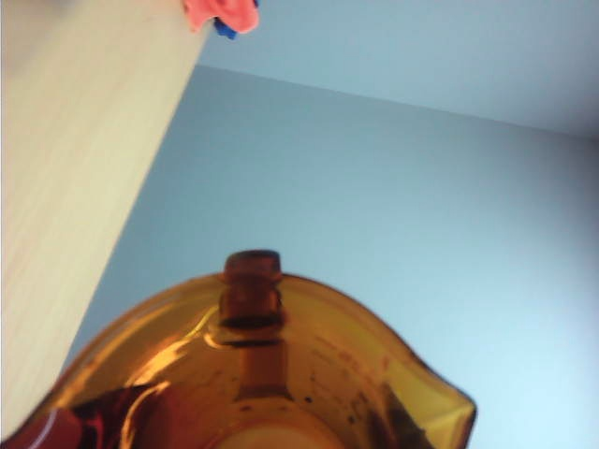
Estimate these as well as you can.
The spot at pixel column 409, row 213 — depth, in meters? 2.06 m
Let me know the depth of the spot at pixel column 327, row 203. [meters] 2.03 m
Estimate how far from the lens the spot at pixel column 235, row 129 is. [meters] 2.18 m
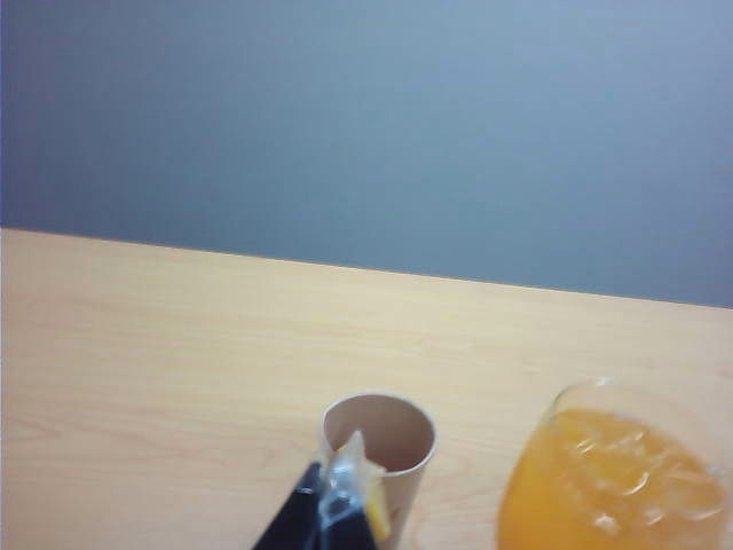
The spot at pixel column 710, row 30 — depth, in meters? 0.64 m
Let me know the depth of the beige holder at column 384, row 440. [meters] 0.37 m
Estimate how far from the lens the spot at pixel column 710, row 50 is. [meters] 0.65 m
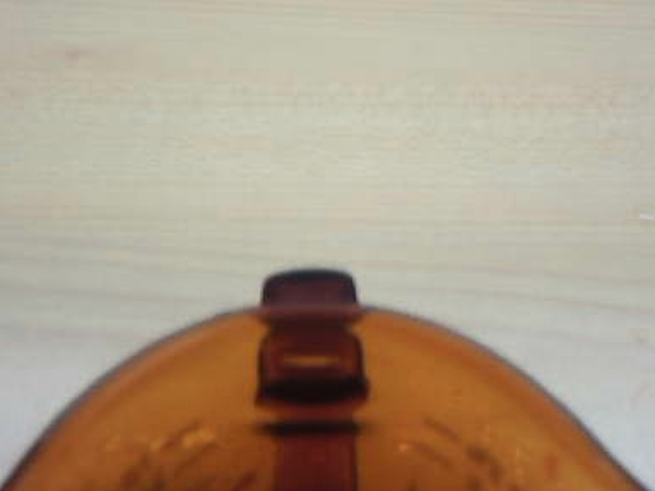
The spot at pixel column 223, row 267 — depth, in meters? 0.17 m
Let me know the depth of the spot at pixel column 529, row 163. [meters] 0.19 m
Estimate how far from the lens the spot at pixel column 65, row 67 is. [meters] 0.21 m
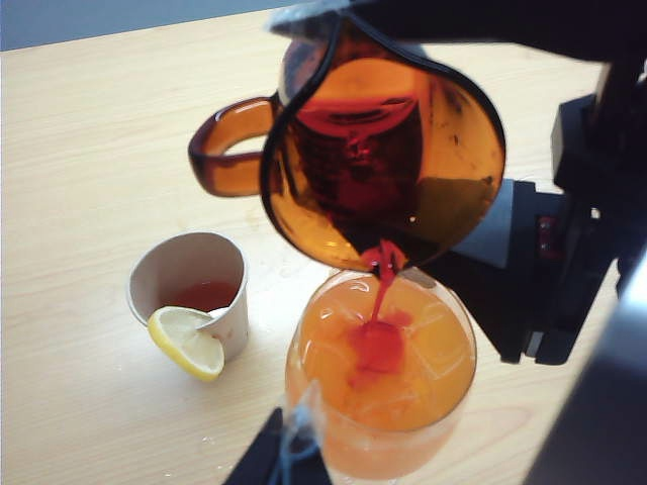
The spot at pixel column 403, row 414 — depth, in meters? 0.15 m
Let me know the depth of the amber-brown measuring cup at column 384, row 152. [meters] 0.12 m
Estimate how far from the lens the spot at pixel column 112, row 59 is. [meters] 0.56 m
